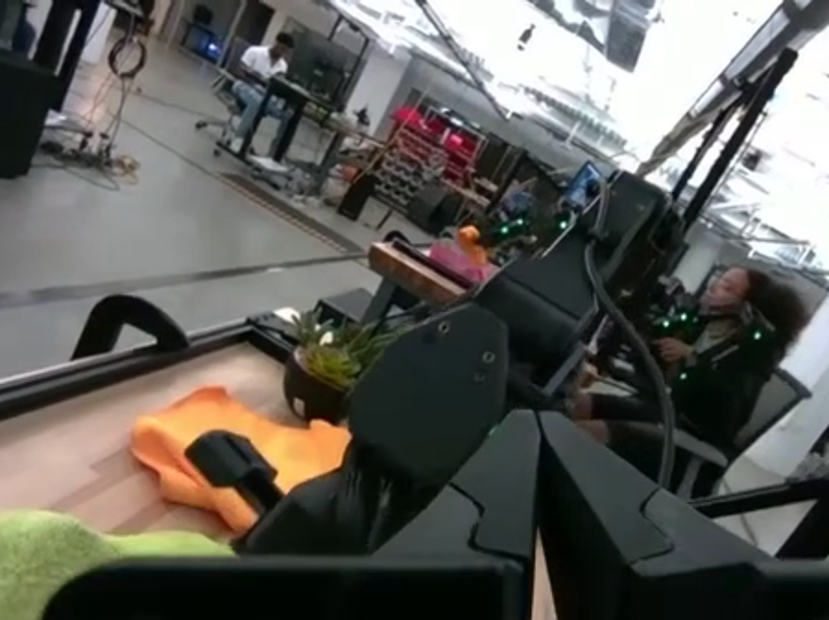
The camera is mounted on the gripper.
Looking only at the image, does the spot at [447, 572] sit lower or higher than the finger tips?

lower

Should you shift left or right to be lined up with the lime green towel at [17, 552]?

left

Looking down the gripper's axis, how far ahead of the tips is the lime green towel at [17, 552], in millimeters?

154

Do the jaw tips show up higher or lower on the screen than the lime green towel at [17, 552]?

higher

